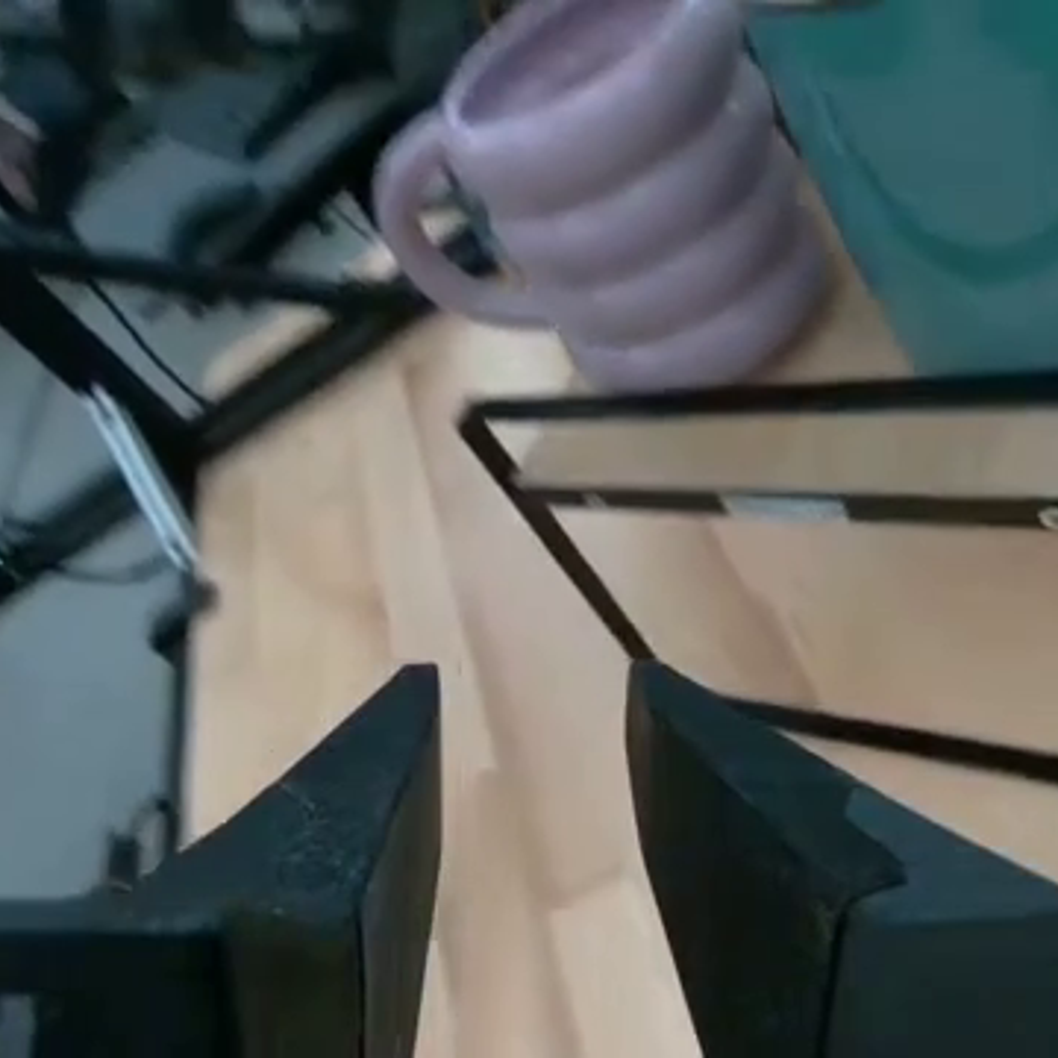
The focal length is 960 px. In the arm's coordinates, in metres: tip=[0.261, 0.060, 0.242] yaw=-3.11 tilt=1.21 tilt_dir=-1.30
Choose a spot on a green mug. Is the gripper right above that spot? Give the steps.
Green mug: at (1033, 133)
Where the gripper would land: below the image
Error right in the image ~ 0.094 m
Error up in the image ~ 0.118 m
Image right, in the arm's axes = (cos(yaw), sin(yaw)) = (cos(-3.11), sin(-3.11)) = (-1.000, -0.032)
Image up, in the arm's axes = (-sin(yaw), cos(yaw)) = (0.032, -1.000)
Move = error right * image right + error up * image up = 0.094 * (-1.000, -0.032) + 0.118 * (0.032, -1.000) = (-0.090, -0.121) m
Target = tip + move = (0.261, 0.060) + (-0.090, -0.121) = (0.171, -0.061) m
Distance to move = sqrt((-0.090)**2 + (-0.121)**2) = 0.151 m
Lined up (within 0.02 m)? 0.151 >= 0.02, so no
